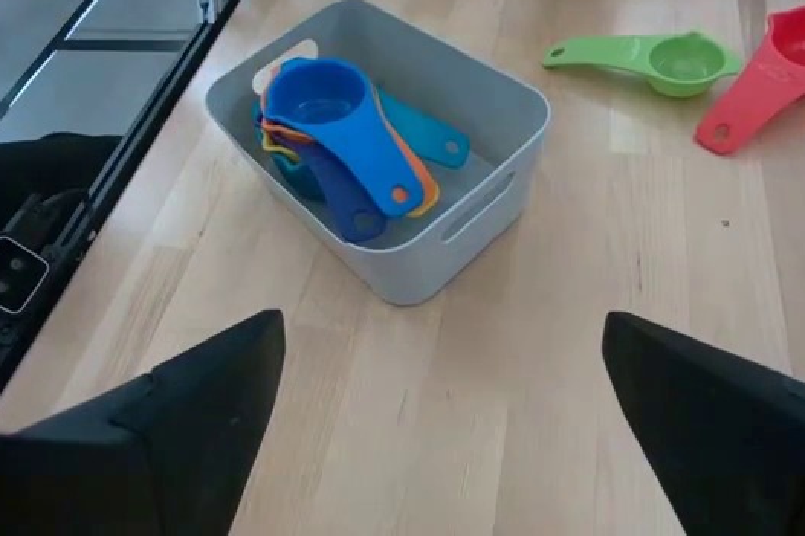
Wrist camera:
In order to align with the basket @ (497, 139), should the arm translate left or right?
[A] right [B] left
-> A
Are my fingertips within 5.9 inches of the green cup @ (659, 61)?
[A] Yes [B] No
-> B
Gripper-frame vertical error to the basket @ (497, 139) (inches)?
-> Up by 0.6 inches
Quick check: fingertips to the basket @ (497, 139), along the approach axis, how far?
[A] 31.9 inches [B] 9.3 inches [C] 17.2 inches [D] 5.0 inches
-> B
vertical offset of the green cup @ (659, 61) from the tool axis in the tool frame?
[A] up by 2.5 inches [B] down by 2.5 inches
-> A
